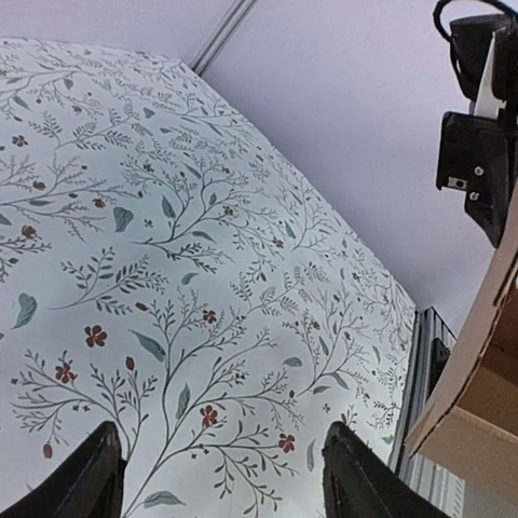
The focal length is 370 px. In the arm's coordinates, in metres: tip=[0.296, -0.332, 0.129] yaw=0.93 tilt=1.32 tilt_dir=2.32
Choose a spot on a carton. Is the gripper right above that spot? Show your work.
Carton: at (500, 371)
Spot straight below the gripper: (91, 491)
Gap right in the picture ≈ 0.214 m
Gap up in the picture ≈ 0.059 m
Picture right, in the arm's axes = (cos(yaw), sin(yaw)) = (cos(0.93), sin(0.93)) = (0.598, 0.802)
Picture up, in the arm's axes = (-sin(yaw), cos(yaw)) = (-0.802, 0.598)
Move = gap right * picture right + gap up * picture up = 0.214 * (0.598, 0.802) + 0.059 * (-0.802, 0.598) = (0.081, 0.207) m
Target = tip + move = (0.296, -0.332) + (0.081, 0.207) = (0.377, -0.125) m
Length of the move = sqrt(0.081^2 + 0.207^2) = 0.222 m
Lined up (within 0.02 m)? 0.222 >= 0.02, so no
